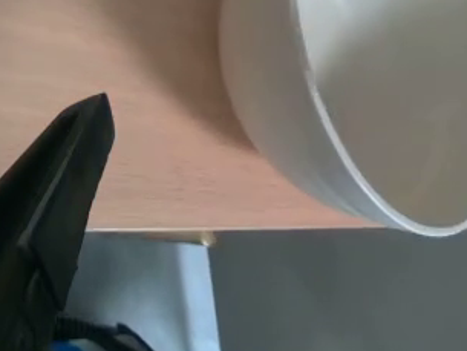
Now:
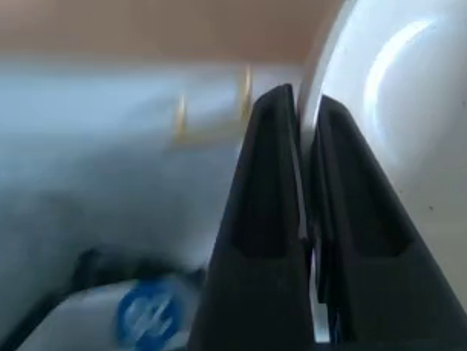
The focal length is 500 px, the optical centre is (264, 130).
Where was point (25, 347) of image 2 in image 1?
out of view
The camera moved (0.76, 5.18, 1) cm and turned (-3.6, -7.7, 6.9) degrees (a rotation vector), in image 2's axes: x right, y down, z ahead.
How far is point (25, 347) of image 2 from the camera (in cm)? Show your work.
Match in image 1: out of view, so can't triangulate
Depth ≈ 59.8 cm
